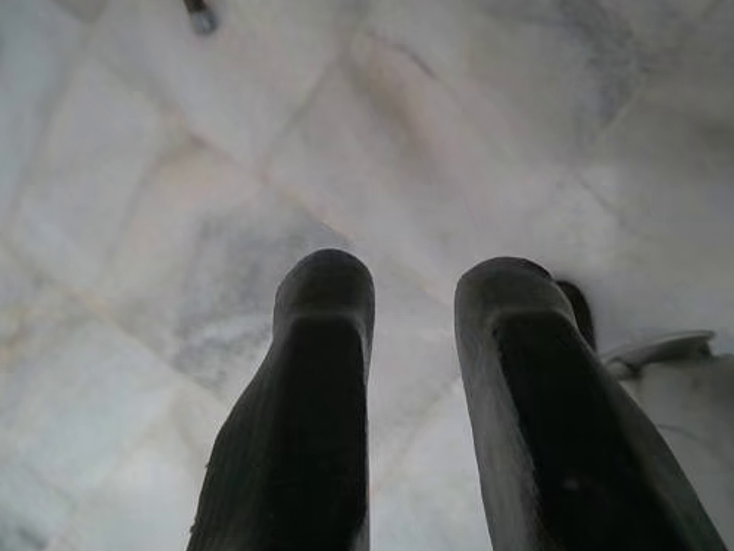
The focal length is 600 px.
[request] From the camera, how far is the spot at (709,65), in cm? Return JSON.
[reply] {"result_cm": 55.8}
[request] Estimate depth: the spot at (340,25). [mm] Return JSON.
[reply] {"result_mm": 614}
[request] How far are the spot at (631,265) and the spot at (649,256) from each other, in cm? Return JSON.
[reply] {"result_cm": 1.9}
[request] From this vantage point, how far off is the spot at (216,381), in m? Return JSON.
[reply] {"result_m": 0.682}
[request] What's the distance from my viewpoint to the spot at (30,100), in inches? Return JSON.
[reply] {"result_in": 27.1}
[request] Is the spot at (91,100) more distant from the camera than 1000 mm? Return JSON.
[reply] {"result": false}
